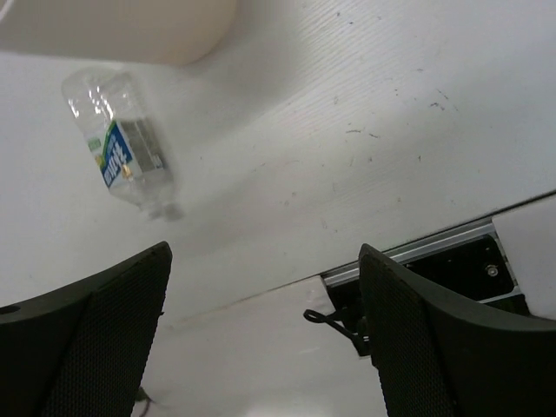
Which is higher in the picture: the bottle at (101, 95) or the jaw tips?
The bottle at (101, 95).

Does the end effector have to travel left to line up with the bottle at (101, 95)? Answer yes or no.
Yes.

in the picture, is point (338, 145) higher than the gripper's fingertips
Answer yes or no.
Yes.

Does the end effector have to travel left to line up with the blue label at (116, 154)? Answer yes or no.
Yes.

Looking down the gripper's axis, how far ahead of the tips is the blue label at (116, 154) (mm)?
232

